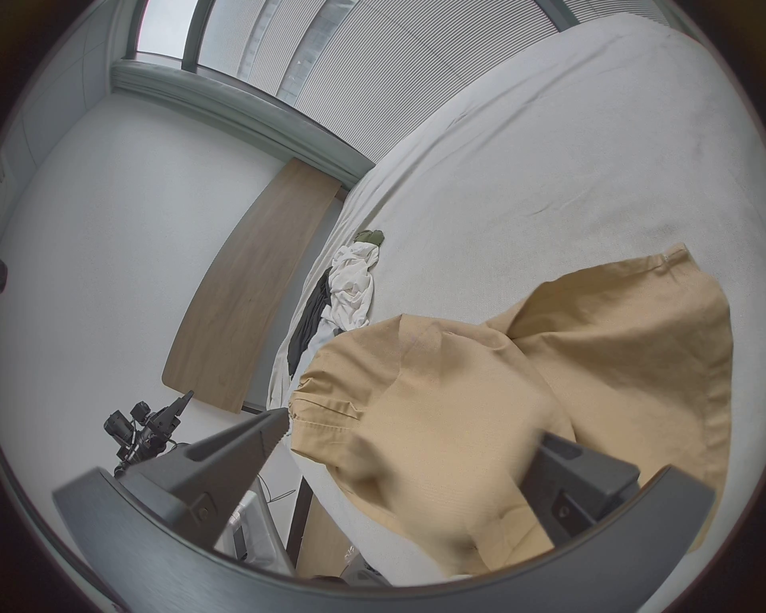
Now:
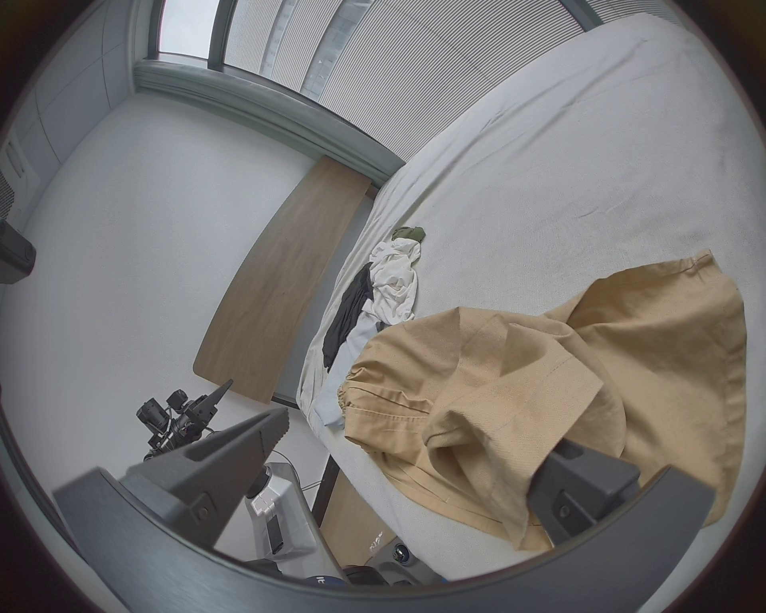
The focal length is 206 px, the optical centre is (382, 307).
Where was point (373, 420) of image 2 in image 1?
[318, 433]
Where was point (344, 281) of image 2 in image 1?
[311, 285]
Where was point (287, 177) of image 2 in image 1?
[255, 180]
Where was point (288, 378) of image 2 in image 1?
[257, 386]
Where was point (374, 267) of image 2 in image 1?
[332, 272]
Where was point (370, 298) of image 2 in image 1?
[328, 304]
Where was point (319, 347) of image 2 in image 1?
[285, 354]
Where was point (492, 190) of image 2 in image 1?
[448, 191]
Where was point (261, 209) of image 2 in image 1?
[229, 213]
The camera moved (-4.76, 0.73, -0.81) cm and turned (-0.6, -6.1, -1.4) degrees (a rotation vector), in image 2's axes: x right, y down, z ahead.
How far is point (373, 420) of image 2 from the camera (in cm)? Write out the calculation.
In image 1: (318, 433)
Lens distortion: too large to triangulate
Depth by eye ≈ 24.6 cm
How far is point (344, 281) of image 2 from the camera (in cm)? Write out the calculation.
In image 1: (311, 285)
Lens distortion: small
With the camera's turn undone = (311, 285) rotated by (0.6, 6.1, 1.4) degrees = (335, 282)
Disparity in x = 335 − 344 = -9 px, too small to triangulate
Depth by eye ≈ 95.8 cm
